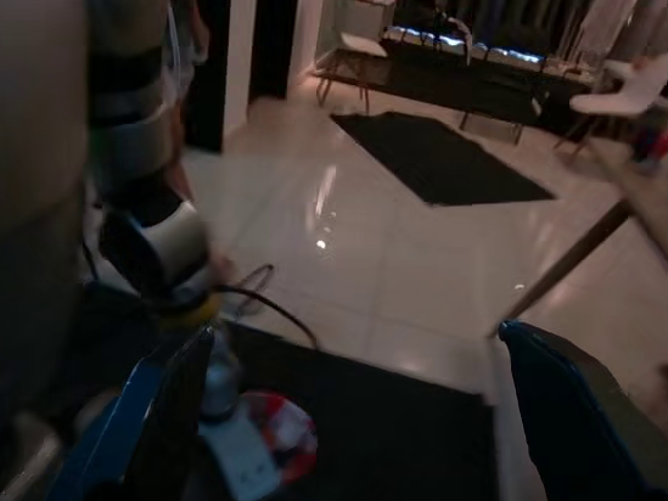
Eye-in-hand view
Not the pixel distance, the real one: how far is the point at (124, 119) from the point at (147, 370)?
27.1 cm.
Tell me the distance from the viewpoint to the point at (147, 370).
8.3 cm.
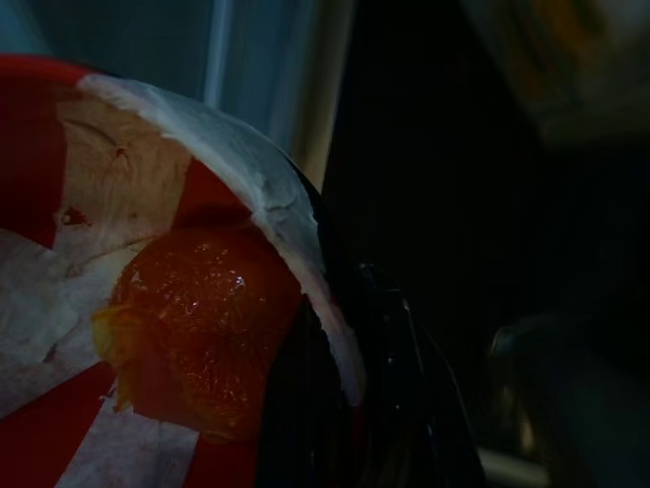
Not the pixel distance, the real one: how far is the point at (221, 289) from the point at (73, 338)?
6.5 cm.
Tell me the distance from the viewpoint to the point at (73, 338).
12.7 cm.
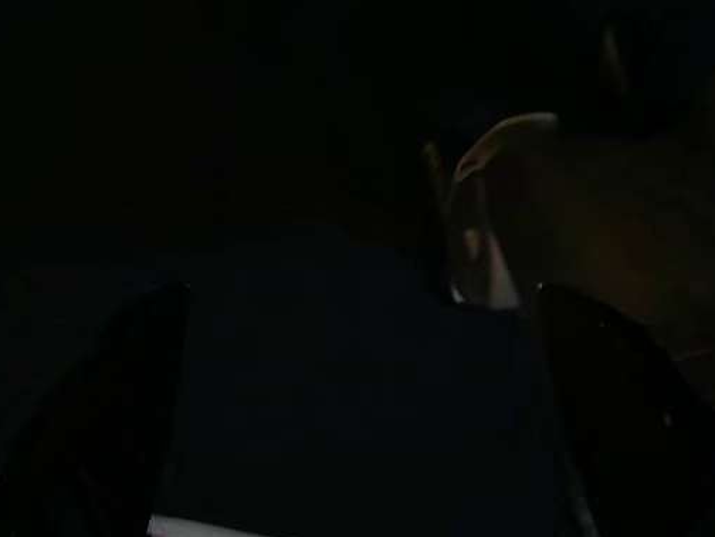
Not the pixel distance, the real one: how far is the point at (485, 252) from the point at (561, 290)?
16.5 cm.
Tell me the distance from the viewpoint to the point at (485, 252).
26.8 cm.
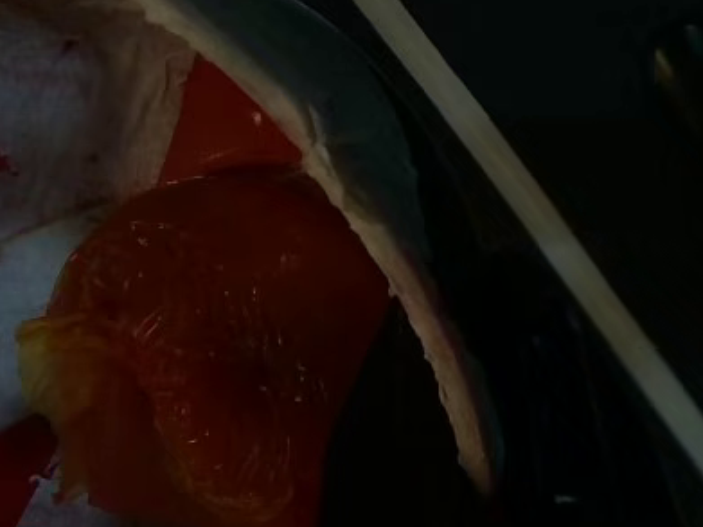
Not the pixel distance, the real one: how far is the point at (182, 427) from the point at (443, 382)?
6.4 cm.
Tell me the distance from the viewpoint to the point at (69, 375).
12.4 cm.
